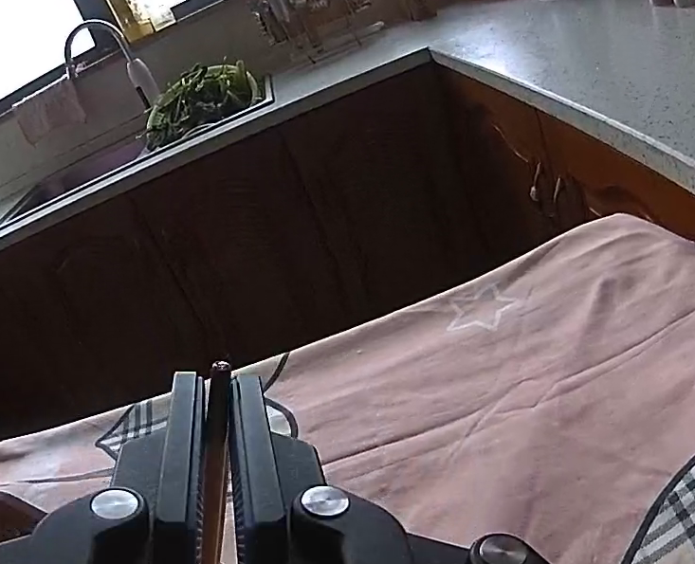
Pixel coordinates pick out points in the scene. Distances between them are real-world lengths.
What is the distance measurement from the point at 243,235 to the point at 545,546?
42.66 inches

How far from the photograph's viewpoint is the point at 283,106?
1.153 metres

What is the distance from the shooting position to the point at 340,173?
123.6 centimetres

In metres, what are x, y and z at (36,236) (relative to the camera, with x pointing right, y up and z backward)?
(-0.703, 0.099, -1.194)

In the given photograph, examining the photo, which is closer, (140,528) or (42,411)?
(140,528)

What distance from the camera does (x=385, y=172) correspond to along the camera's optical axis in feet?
4.086

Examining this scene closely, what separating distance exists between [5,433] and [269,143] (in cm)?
112.6

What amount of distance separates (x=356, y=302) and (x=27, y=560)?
133.1 cm

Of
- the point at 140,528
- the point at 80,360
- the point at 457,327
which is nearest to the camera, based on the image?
the point at 140,528

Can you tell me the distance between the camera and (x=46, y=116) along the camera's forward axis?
1.561m

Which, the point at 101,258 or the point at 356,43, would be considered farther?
the point at 356,43

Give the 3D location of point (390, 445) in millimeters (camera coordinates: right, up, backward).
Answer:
(31, -108, -380)

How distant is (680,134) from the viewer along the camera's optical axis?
0.462 meters

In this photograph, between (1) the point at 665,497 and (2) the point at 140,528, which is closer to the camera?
(2) the point at 140,528

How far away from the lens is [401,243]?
52.39 inches

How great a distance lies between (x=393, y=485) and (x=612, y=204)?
463 millimetres

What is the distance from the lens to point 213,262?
129.5 cm

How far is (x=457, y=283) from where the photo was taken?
138.8 centimetres

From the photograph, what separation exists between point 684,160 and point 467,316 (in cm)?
23.1

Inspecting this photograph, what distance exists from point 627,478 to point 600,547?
4.4 centimetres

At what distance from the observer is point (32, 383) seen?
137.6 centimetres

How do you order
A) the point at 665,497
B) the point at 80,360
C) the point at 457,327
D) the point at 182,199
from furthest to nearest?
the point at 80,360 → the point at 182,199 → the point at 457,327 → the point at 665,497

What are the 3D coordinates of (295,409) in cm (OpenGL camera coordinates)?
(-3.8, -9.7, -44.0)
